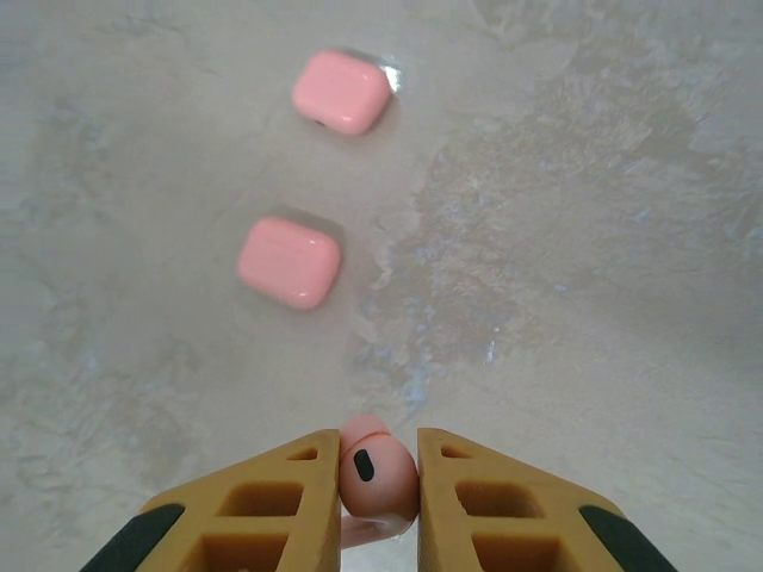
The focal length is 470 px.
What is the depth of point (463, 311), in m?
0.244
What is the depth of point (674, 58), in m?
0.241
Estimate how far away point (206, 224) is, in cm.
31.0
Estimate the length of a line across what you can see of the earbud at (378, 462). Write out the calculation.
Physical size ≈ 2.4 cm
Edges: (378, 418), (378, 539)
Size in the image = 539 - 418 = 121 px
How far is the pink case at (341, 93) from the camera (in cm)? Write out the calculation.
Physical size ≈ 4.3 cm
Edges: (326, 125), (358, 59)
Size in the image = √((358 - 326)² + (125 - 59)²) = 73 px
Distance = focal length × physical size / size in the image = 470 × 4.3 / 73 = 27.7 cm
